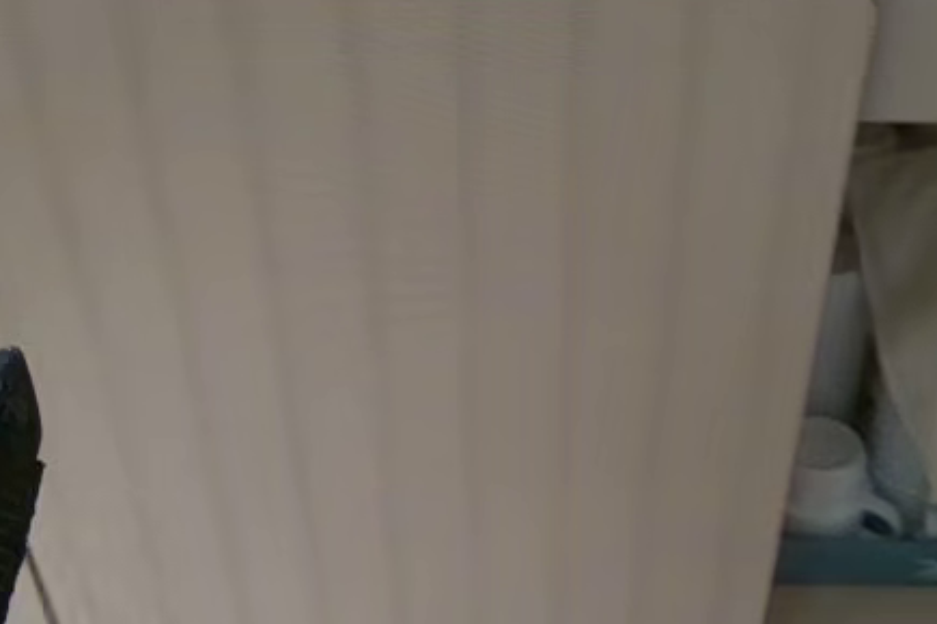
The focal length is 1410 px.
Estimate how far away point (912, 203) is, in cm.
85.8
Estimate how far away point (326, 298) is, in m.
0.65
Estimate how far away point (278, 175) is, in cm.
60.5
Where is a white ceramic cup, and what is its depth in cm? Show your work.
Location: (834, 508)
Edges: (845, 424), (845, 536)
Apparent span = 536 - 424 = 112 px
True span ~ 7.1 cm
Distance from the camera = focal length * true span / apparent span = 1410 * 7.1 / 112 = 89.4 cm
